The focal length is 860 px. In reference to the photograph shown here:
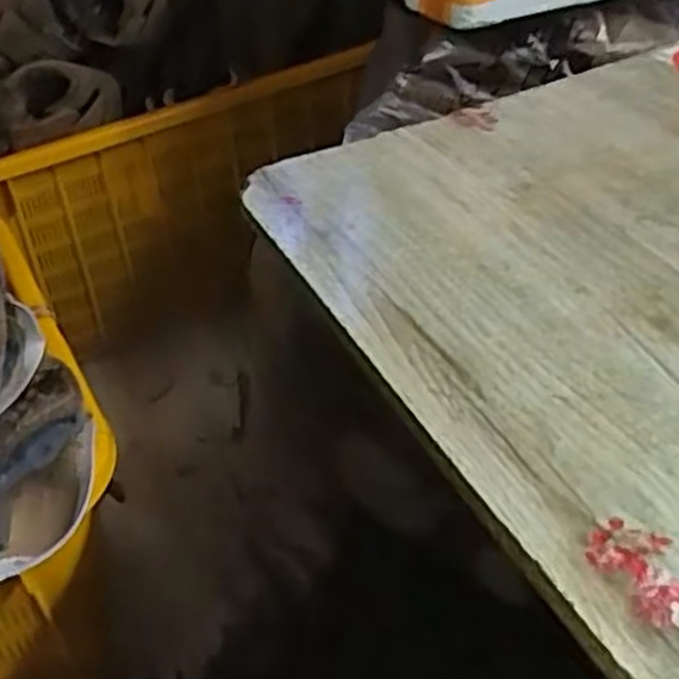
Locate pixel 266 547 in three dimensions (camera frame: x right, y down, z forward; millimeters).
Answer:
(-94, 259, 1070)

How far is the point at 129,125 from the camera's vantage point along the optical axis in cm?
110.9

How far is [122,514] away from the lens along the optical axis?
3.655 feet

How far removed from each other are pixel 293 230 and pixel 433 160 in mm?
139

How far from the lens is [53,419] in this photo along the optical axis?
617 millimetres

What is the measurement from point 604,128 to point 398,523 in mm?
509

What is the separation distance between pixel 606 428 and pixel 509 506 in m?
0.07

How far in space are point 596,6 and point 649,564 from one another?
23.83 inches

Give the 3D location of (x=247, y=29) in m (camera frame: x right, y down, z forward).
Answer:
(-0.130, -0.432, 1.178)

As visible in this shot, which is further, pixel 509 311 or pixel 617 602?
pixel 509 311

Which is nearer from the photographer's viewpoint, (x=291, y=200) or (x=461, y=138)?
(x=291, y=200)

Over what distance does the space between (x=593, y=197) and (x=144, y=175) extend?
75.7cm

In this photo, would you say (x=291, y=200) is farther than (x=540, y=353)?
Yes

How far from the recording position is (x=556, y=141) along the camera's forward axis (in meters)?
0.67

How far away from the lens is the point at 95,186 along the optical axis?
3.870 feet

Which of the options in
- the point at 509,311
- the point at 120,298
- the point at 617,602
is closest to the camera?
the point at 617,602

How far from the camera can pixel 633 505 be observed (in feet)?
1.30

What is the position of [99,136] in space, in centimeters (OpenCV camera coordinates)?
(-31.5, -26.6, 109.0)

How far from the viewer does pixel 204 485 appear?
1118 millimetres

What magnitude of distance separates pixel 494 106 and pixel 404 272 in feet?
0.80

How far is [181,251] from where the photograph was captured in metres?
1.33

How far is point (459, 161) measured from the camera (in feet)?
2.13

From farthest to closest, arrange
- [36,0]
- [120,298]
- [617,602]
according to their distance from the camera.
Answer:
[120,298] → [36,0] → [617,602]
